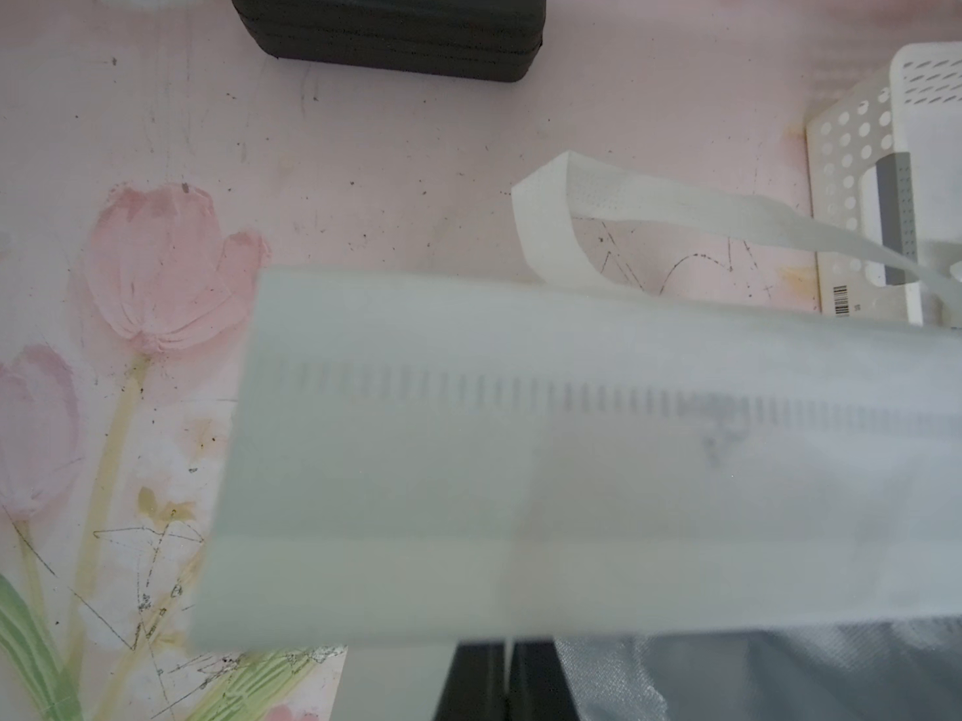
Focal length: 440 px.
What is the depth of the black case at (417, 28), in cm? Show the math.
Real size ≈ 18.1 cm
Opposite edges: (247, 28), (541, 28)
Apparent size = 541 - 247 = 294 px
Depth = focal length * real size / apparent size = 440 * 18.1 / 294 = 27.1 cm
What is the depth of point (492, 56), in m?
0.294
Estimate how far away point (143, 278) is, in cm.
29.4
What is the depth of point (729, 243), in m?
0.361
